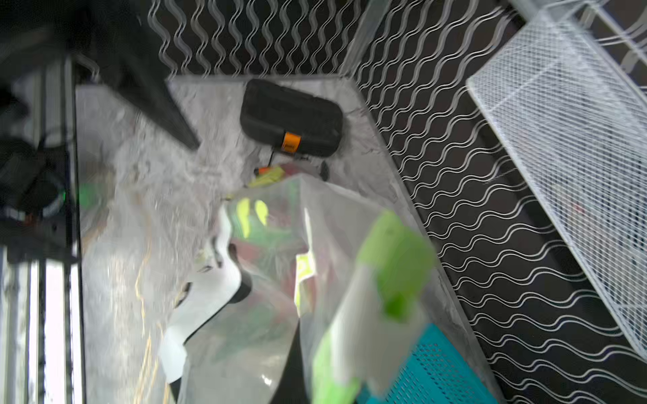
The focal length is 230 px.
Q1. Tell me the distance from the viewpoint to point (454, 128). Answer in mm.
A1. 535

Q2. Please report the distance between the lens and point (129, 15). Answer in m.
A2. 0.125

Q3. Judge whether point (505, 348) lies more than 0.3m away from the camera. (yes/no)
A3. yes

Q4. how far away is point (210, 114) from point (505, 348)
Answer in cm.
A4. 86.4

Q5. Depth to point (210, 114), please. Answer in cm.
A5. 55.1

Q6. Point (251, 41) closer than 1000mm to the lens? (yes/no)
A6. yes

